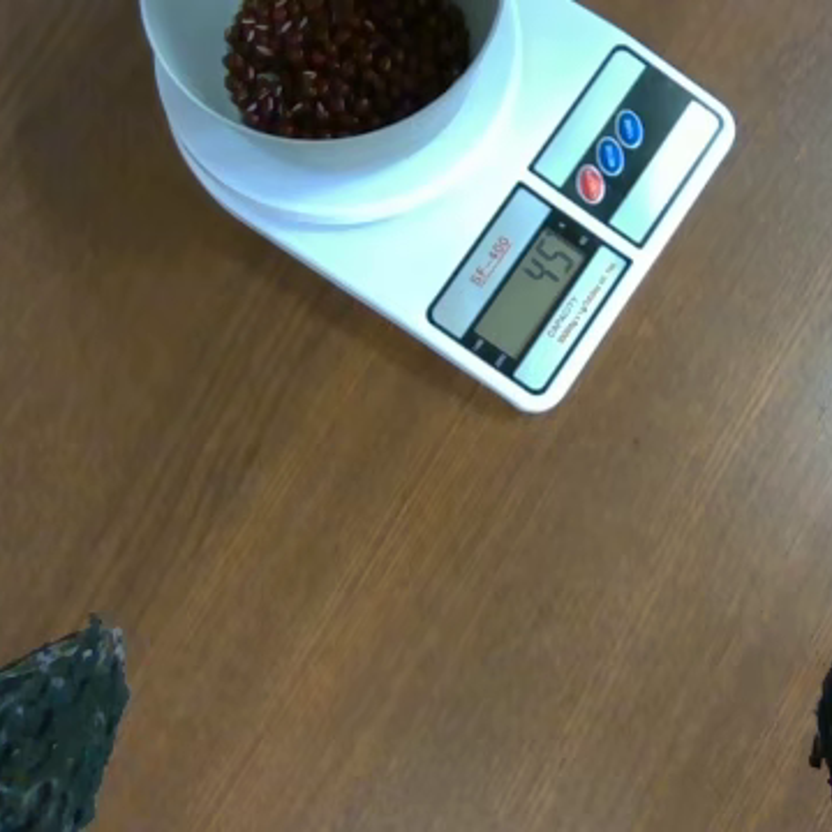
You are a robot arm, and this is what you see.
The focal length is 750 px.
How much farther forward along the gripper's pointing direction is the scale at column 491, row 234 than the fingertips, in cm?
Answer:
22.7 centimeters
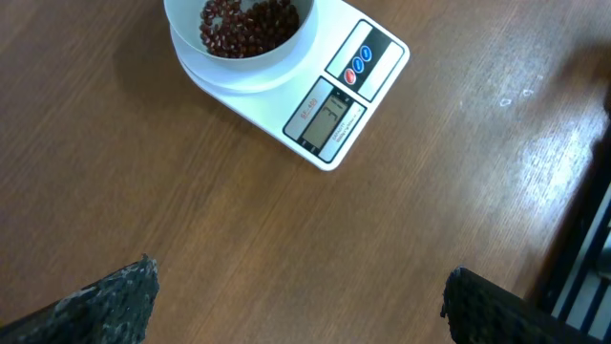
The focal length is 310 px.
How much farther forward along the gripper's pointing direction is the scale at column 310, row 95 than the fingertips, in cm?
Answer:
22.8 centimeters
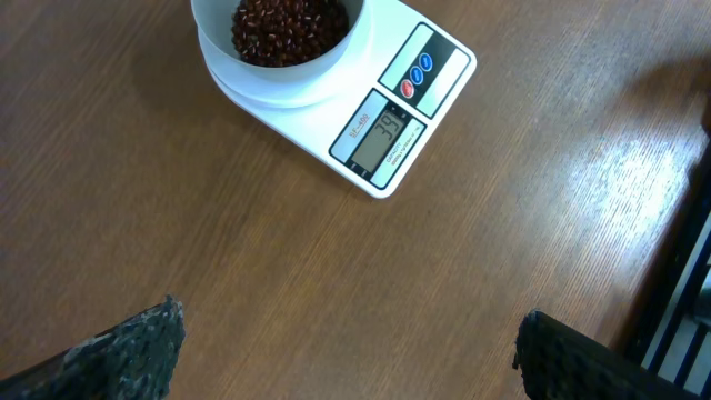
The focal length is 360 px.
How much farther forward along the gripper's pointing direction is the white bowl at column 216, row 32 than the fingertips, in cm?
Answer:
21.4 centimeters
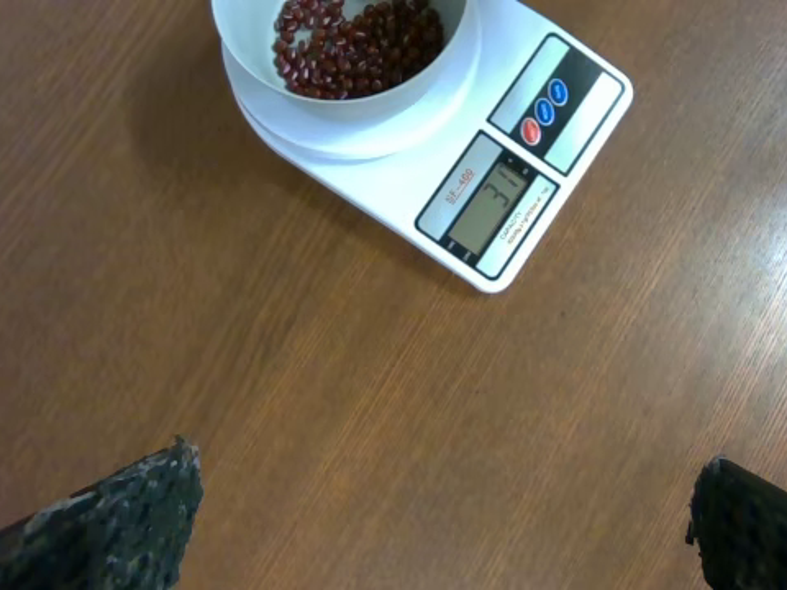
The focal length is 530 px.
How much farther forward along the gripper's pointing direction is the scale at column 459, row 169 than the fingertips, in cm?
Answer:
22.6 centimeters
